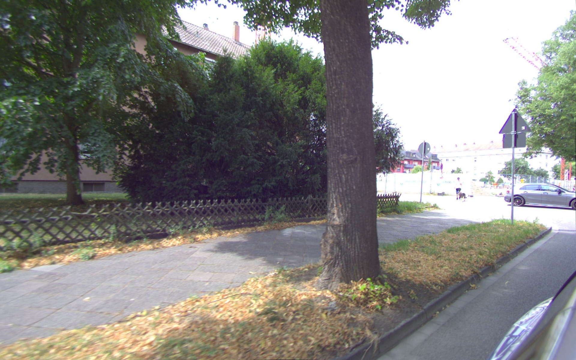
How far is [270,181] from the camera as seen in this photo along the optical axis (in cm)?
883

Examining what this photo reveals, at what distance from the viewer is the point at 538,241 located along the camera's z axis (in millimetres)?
7295

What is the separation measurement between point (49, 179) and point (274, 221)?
13.4 meters

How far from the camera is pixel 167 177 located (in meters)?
8.44

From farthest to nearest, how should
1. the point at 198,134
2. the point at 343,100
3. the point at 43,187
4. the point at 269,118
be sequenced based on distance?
the point at 43,187
the point at 269,118
the point at 198,134
the point at 343,100

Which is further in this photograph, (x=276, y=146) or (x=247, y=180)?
(x=247, y=180)

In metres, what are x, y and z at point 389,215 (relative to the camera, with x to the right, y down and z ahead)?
(3.65, 1.29, 10.36)

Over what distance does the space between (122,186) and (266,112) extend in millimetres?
5175

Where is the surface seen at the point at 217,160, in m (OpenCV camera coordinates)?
(-2.15, -0.50, 9.57)

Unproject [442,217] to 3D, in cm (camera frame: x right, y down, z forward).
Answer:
(555, 136, 1042)

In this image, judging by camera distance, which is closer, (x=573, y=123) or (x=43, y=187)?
(x=43, y=187)

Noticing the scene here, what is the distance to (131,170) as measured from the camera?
9.89 m

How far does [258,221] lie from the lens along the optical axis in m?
7.18

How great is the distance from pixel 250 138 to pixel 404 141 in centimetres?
670

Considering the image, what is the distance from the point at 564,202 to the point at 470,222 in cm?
1268

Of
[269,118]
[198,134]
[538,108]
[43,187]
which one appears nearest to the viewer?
[198,134]

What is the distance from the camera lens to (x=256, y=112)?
31.2ft

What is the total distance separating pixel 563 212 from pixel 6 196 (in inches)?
964

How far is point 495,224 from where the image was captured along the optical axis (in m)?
8.90

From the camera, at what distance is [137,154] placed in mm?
10846

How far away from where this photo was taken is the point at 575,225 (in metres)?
10.1

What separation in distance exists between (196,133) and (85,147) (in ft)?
8.56

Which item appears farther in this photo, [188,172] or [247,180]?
[247,180]
